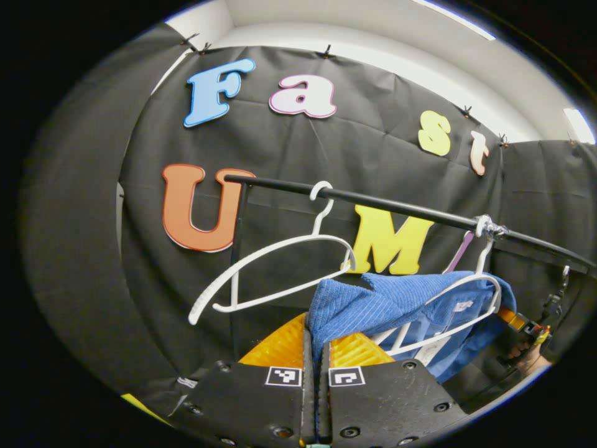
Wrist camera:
[INFO] pixel (186, 338) depth (from camera): 61.5cm
[INFO] true distance pixel (178, 344) to pixel (186, 338): 8.9cm
[INFO] pixel (429, 118) depth value: 55.6cm
[INFO] pixel (178, 344) depth estimate: 61.1cm
[INFO] pixel (217, 139) z distance from camera: 50.7cm
